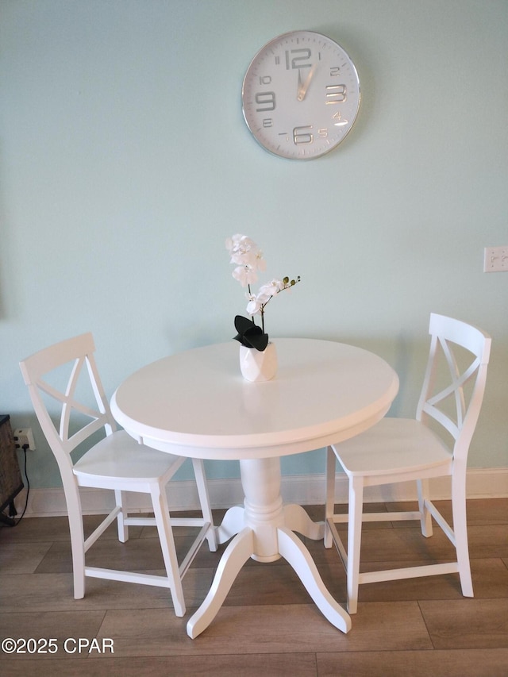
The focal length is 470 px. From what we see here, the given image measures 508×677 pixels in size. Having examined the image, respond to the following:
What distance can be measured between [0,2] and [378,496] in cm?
259

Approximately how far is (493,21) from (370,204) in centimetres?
78

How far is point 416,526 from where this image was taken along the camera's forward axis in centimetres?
201

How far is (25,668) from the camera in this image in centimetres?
146

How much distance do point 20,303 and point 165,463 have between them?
1043mm

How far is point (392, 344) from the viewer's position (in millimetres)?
2045

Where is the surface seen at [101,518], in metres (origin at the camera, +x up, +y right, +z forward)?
(-0.85, -0.72, 2.21)

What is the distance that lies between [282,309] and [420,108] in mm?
957

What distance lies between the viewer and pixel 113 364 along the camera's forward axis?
2121mm

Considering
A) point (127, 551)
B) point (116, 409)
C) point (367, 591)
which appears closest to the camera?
point (116, 409)

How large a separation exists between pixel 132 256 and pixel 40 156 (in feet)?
1.79

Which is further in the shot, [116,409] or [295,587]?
[295,587]

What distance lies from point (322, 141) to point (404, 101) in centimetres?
35

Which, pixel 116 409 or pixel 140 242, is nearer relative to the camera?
pixel 116 409

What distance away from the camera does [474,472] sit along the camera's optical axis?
2.14m

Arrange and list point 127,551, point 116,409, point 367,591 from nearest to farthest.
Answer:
1. point 116,409
2. point 367,591
3. point 127,551

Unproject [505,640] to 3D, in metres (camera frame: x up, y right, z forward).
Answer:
(-0.92, 0.77, 1.43)

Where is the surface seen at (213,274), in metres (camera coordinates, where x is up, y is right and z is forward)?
(0.27, -0.17, 2.01)

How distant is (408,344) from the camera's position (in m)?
2.04

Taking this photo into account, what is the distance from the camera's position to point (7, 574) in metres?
1.88

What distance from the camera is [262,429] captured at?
46.9 inches

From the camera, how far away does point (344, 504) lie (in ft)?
7.20

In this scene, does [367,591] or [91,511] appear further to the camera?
[91,511]
